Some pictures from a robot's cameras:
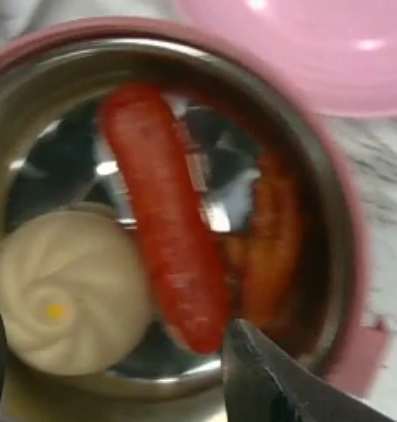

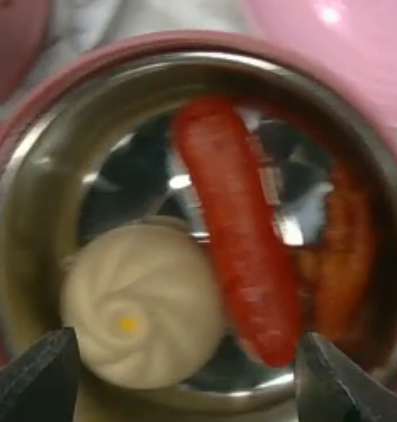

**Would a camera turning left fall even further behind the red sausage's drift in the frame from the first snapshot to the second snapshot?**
yes

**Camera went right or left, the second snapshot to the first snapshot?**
right

